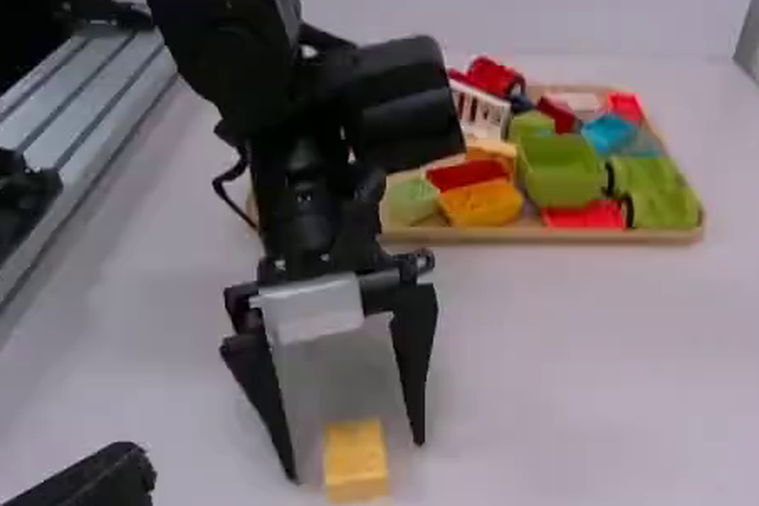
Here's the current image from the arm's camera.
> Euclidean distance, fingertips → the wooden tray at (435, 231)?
41.8 centimetres
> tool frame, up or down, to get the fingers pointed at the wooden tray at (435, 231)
down
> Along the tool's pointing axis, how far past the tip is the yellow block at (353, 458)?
18.6 centimetres
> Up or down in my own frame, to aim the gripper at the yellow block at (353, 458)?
down
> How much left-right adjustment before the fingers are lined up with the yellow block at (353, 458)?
5.8 centimetres to the left
